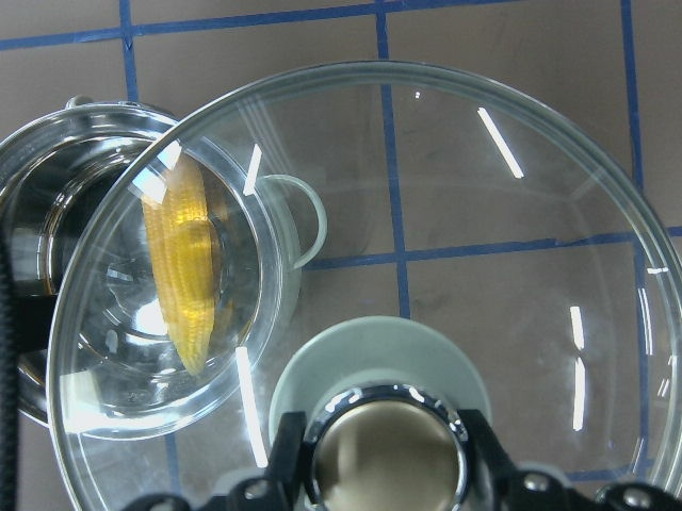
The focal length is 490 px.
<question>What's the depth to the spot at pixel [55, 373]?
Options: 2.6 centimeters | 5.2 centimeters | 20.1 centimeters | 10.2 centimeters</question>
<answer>20.1 centimeters</answer>
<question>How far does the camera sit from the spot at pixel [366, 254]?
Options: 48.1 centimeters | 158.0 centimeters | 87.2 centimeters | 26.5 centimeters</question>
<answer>48.1 centimeters</answer>
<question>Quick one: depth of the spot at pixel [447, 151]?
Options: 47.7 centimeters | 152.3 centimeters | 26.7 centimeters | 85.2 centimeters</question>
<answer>47.7 centimeters</answer>
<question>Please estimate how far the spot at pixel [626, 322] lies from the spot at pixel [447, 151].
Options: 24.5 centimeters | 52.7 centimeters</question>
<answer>24.5 centimeters</answer>
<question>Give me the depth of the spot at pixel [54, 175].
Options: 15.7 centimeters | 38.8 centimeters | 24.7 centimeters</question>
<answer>38.8 centimeters</answer>
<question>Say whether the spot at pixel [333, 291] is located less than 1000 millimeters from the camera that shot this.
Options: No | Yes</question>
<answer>Yes</answer>
